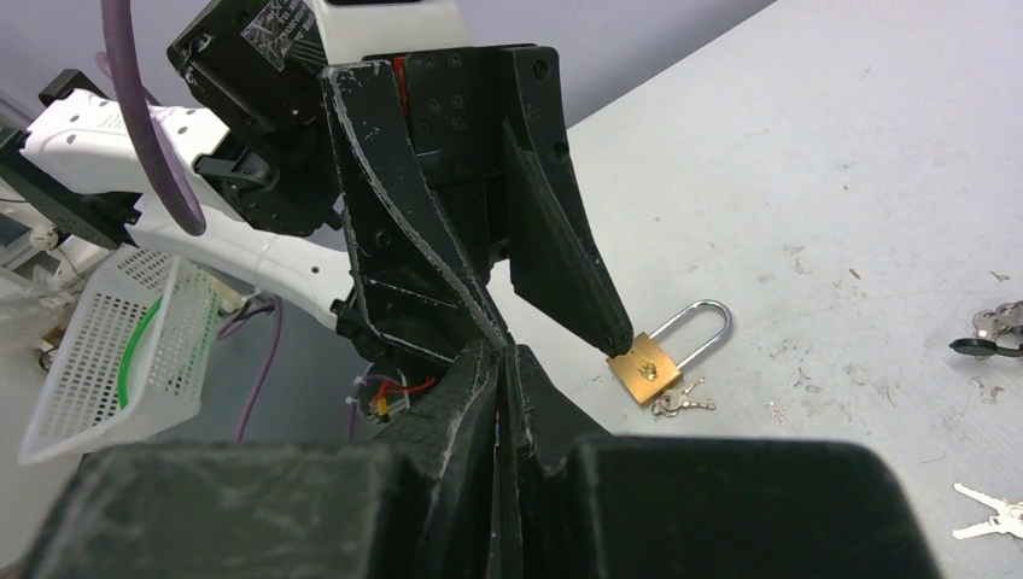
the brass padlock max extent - 4.6 inches
